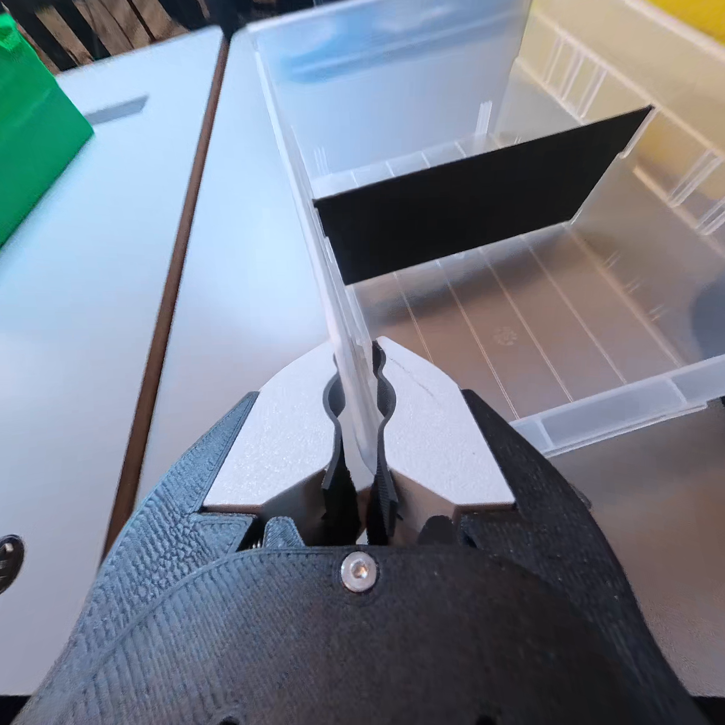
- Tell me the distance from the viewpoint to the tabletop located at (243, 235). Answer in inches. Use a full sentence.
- The estimated depth of the tabletop located at (243, 235) from the camera is 11.6in.
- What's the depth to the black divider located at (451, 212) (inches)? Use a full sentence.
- Along the camera's viewing axis, the black divider located at (451, 212) is 7.3in out.
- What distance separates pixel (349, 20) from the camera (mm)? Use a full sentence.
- The distance between the lens and pixel (349, 20) is 200mm.
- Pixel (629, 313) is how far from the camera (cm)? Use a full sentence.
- Pixel (629, 313) sits 20.3cm from the camera.
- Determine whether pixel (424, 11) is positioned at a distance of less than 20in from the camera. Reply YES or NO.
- YES
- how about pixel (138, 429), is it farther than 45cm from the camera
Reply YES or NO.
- NO
